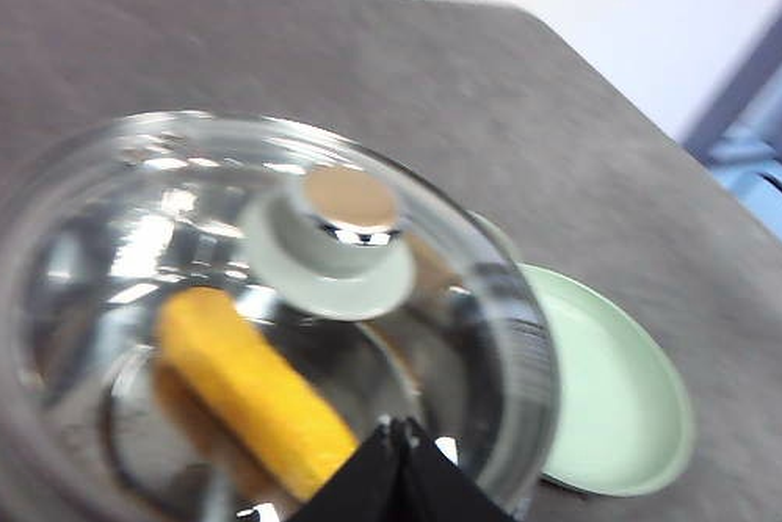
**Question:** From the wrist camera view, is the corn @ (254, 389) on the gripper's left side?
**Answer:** yes

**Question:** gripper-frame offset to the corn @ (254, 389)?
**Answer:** left by 5.9 cm, down by 6.6 cm, forward by 14.6 cm

